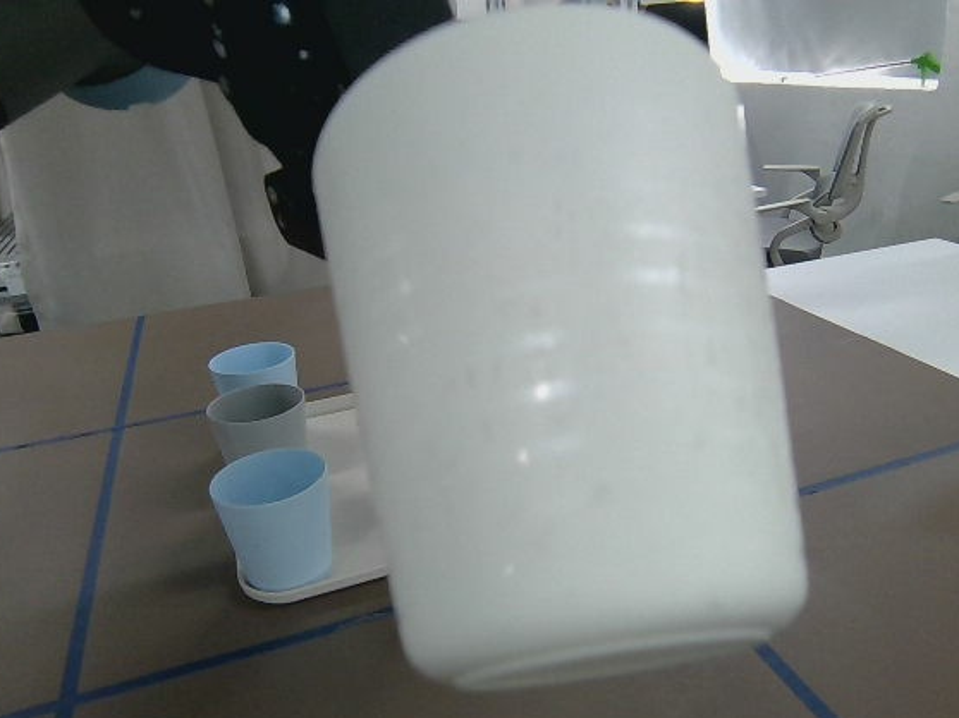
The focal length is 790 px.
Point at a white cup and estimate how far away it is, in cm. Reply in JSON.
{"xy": [533, 179], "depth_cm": 12.9}
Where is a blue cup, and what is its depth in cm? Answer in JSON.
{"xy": [267, 361], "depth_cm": 74.4}
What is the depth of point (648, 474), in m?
0.124
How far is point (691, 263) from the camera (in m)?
0.134
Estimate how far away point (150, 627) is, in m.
0.532
